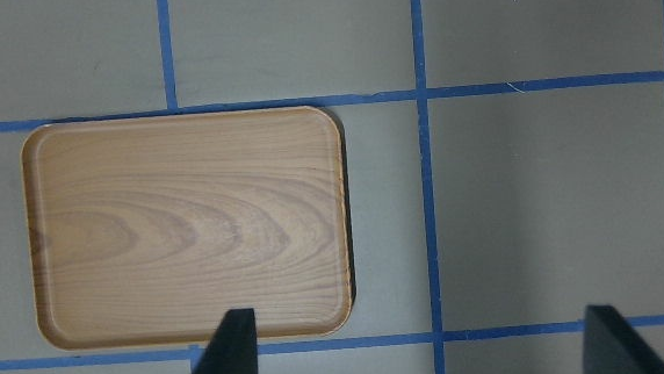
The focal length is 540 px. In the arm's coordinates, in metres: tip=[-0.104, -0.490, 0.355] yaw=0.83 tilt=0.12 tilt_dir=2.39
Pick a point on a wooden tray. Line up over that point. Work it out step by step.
Wooden tray: at (171, 221)
Going straight down, the gripper lands at: (390, 187)
Offset right in the image ≈ -0.216 m
Offset up in the image ≈ -0.029 m
Image right, in the arm's axes = (cos(yaw), sin(yaw)) = (cos(0.83), sin(0.83)) = (0.675, 0.738)
Image up, in the arm's axes = (-sin(yaw), cos(yaw)) = (-0.738, 0.675)
Move = offset right × image right + offset up × image up = -0.216 × (0.675, 0.738) + (-0.029) × (-0.738, 0.675) = (-0.124, -0.179) m
Target = tip + move = (-0.104, -0.490) + (-0.124, -0.179) = (-0.228, -0.669) m
Distance to move = √((-0.124)² + (-0.179)²) = 0.218 m
Lined up to begin with (within 0.02 m)? 0.218 ≥ 0.02, so no
